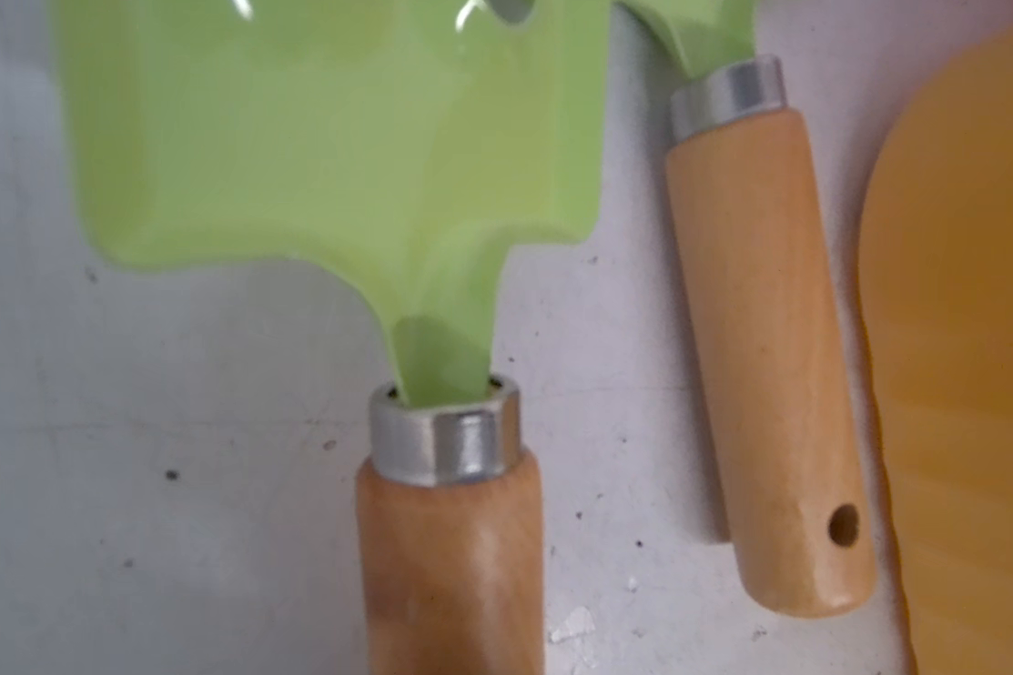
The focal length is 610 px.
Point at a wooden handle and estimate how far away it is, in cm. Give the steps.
Position in the image: (742, 186)
Opposite edges: (731, 123), (812, 616)
Size in the image = √((812 − 731)² + (616 − 123)²) = 500 px
Actual size ≈ 7.9 cm
Distance = focal length × actual size / size in the image = 610 × 7.9 / 500 = 9.6 cm
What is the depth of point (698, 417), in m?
0.118
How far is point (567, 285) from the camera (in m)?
0.104
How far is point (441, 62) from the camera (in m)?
0.064
